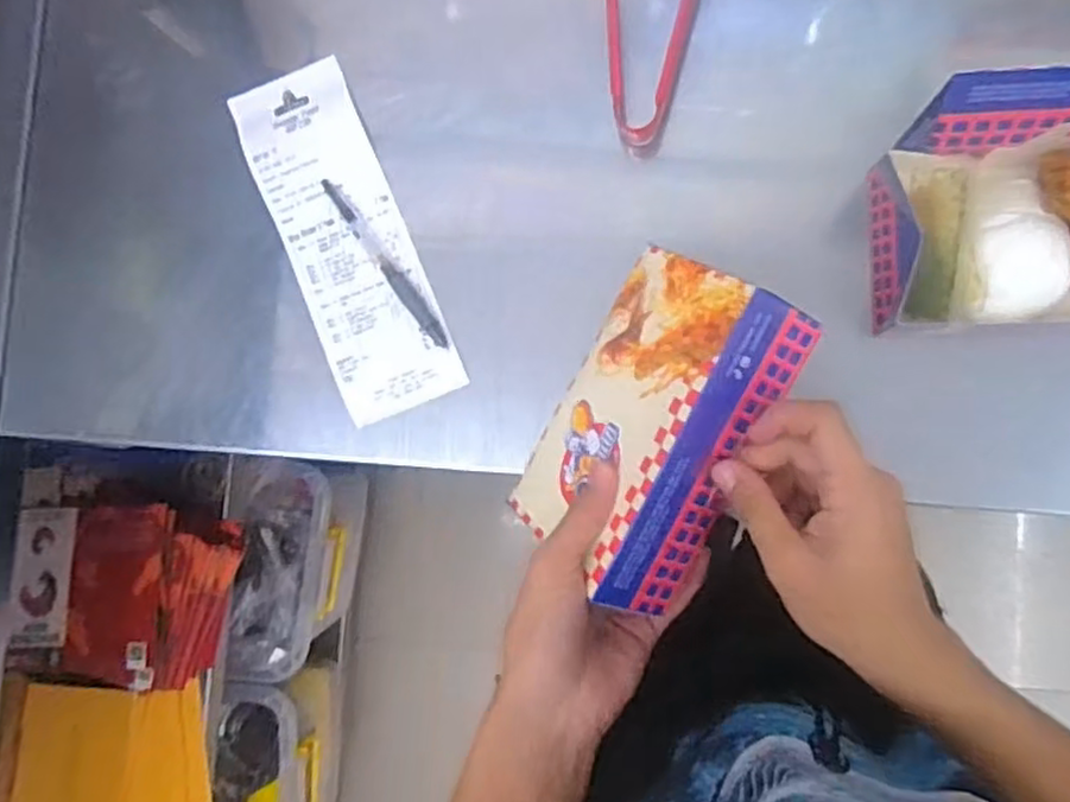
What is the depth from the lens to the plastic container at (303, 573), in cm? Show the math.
Edges: (285, 460), (280, 687)
Physical size across the view ≈ 29.1 cm
Size in pixels = √((285 - 280)² + (687 - 460)²) = 227 px
Focal length ≈ 790 px
Distance = focal length × physical size / size in pixels = 790 × 29.1 / 227 = 101.3 cm
